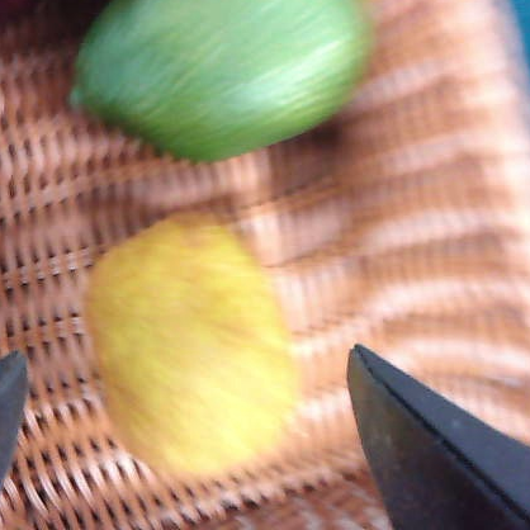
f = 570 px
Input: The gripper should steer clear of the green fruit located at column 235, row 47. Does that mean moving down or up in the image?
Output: Down.
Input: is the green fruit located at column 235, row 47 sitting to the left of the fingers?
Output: No.
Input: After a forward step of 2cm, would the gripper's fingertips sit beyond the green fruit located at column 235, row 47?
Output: No.
